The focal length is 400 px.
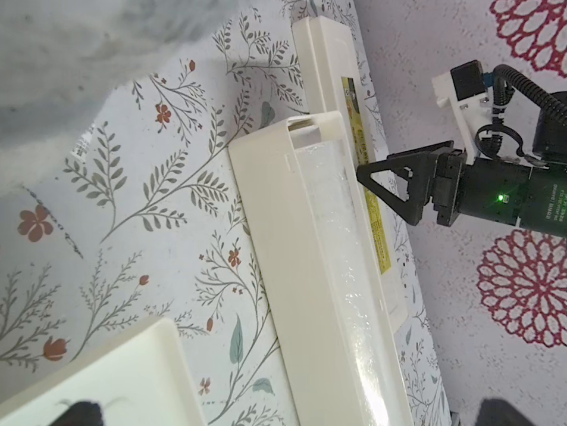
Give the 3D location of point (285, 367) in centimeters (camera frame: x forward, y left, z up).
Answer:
(36.2, -0.2, -12.8)

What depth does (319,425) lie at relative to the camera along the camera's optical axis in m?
0.356

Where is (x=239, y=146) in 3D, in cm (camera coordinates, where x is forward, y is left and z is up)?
(33.6, 3.7, 5.3)

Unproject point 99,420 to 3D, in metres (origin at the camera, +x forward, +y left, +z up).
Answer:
(0.096, 0.042, -0.045)

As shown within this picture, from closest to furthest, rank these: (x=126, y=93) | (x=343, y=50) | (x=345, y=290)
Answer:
(x=126, y=93) < (x=345, y=290) < (x=343, y=50)

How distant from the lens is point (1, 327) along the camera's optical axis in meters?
0.204

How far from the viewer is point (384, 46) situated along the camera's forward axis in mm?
606

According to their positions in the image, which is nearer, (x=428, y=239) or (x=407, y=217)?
(x=407, y=217)

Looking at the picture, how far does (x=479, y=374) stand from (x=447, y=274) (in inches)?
6.48

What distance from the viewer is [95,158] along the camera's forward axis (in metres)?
0.251

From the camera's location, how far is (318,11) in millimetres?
507

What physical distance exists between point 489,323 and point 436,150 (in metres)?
0.378

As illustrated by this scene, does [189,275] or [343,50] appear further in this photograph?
[343,50]

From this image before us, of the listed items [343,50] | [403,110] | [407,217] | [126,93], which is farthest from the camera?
[403,110]

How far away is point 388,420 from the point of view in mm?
348

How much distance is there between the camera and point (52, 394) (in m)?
0.137

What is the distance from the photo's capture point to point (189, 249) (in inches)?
11.71

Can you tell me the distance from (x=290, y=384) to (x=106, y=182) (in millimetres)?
228

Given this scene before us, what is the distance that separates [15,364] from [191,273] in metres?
0.114

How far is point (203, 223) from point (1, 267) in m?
0.132

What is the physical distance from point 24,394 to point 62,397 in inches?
0.44

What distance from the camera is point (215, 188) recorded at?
32.6cm

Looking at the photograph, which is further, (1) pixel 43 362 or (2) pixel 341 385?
(2) pixel 341 385
